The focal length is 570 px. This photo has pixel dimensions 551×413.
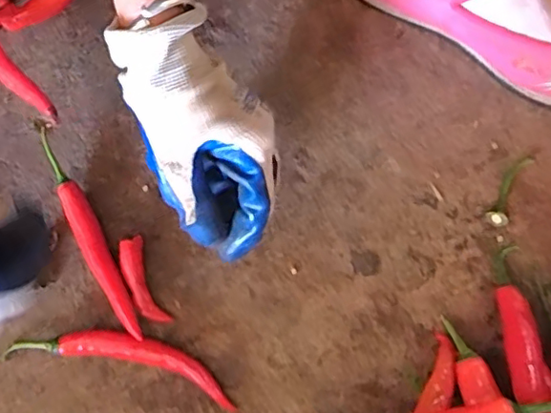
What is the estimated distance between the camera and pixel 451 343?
0.40 metres

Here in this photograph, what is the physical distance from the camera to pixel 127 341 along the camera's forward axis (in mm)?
377

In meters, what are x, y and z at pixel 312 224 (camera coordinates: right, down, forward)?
(0.026, 0.013, 0.420)

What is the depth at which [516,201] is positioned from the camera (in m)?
0.44

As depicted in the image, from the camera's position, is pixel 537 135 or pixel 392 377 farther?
pixel 537 135

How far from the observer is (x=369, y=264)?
41.8 cm

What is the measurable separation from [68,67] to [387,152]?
252mm

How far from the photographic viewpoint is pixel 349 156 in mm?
431

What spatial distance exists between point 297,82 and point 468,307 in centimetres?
20.3

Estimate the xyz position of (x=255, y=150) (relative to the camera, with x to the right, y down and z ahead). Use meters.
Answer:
(-0.012, -0.032, 0.324)

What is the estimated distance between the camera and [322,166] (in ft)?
1.40

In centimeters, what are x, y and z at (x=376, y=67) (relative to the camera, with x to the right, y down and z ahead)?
(7.8, -10.8, 44.5)

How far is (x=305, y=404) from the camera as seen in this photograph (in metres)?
0.40

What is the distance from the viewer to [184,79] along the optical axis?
12.08 inches

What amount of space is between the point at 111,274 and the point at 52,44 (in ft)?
0.62

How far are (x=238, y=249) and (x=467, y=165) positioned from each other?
193mm

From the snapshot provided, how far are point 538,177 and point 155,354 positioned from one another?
0.30m

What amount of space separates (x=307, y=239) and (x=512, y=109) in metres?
0.19

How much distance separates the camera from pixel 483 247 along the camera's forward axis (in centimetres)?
42.6

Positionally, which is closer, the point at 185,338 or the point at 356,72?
the point at 185,338
